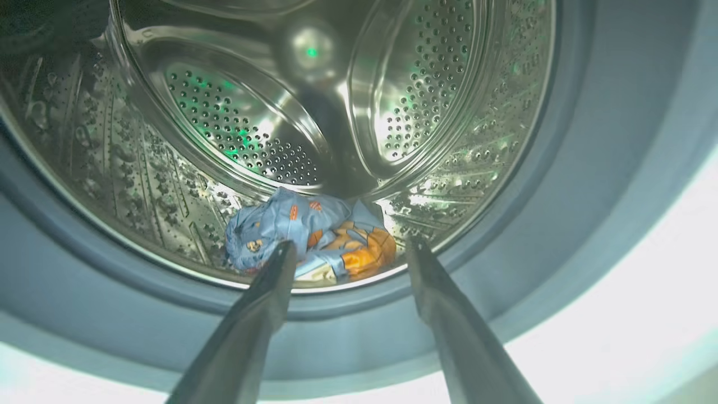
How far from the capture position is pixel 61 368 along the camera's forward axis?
5.02 inches

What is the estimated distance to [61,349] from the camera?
0.132 metres

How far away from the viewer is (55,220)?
17.1 cm

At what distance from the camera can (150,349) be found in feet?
0.536

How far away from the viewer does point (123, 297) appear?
0.180 m

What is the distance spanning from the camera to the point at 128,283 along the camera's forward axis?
19.1cm

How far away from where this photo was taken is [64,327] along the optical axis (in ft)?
0.457
